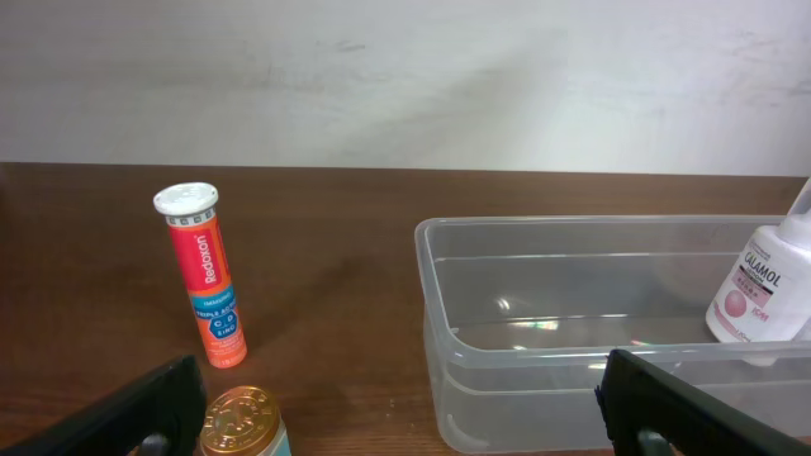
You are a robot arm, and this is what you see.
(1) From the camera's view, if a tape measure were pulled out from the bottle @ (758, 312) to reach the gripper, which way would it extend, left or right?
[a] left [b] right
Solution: [a] left
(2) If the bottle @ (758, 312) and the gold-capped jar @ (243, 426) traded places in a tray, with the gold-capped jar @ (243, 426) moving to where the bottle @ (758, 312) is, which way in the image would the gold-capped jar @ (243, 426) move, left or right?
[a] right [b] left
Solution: [a] right
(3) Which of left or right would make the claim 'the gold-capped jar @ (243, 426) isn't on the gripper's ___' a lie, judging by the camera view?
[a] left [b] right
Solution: [a] left
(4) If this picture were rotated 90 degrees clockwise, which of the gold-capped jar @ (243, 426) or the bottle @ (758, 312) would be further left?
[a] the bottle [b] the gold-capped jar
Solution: [b] the gold-capped jar
